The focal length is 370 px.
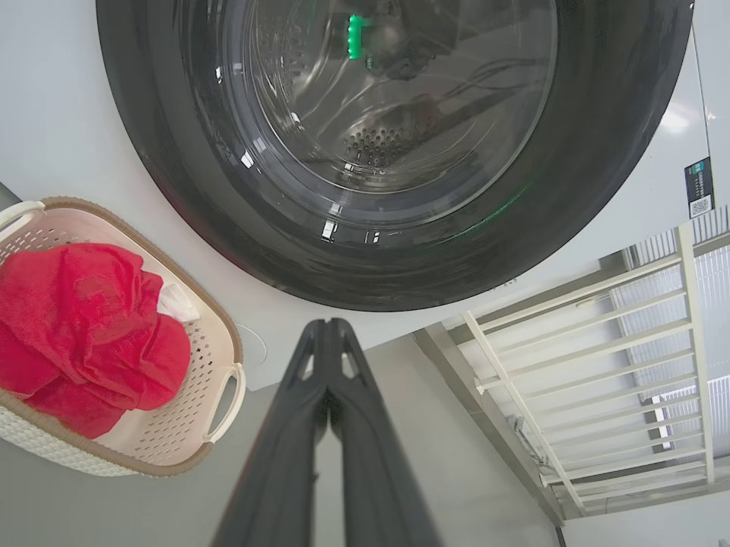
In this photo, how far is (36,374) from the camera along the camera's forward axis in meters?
0.326

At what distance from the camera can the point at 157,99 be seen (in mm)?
329

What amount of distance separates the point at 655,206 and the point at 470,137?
0.205 metres

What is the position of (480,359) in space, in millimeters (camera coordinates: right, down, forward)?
(610, 461, 1975)

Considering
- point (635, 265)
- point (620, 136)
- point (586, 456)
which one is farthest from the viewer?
point (586, 456)

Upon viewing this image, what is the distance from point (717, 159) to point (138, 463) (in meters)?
0.625

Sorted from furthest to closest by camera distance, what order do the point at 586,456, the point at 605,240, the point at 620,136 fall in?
1. the point at 586,456
2. the point at 605,240
3. the point at 620,136

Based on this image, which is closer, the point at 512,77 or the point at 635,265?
the point at 512,77

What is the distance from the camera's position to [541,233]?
0.380m

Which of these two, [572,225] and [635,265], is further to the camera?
[635,265]

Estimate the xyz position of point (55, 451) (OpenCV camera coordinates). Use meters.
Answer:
(-0.298, 0.172, 0.321)

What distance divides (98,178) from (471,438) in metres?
1.808

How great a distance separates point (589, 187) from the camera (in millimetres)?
341

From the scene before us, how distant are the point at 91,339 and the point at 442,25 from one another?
0.456 metres

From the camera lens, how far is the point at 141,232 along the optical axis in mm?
449

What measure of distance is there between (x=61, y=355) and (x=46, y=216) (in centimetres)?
14.3

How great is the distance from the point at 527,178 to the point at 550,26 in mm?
124

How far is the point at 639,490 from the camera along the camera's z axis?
2.402 metres

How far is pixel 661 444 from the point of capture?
2126mm

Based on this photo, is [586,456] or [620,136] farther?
[586,456]

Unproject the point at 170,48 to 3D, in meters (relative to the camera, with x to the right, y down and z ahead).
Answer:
(-0.166, -0.194, 0.311)

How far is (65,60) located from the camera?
1.119 feet

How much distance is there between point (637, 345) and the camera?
5.778 ft
